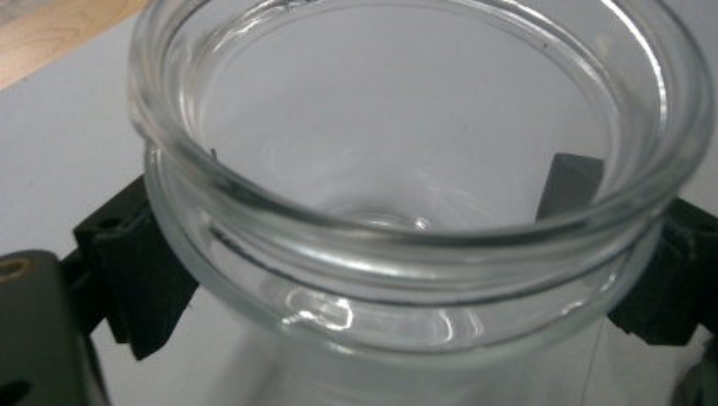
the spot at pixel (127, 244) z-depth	2.7 in
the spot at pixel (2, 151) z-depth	6.7 in
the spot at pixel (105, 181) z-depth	6.4 in
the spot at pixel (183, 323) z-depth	5.1 in
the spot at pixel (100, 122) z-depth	7.2 in
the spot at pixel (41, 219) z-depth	6.0 in
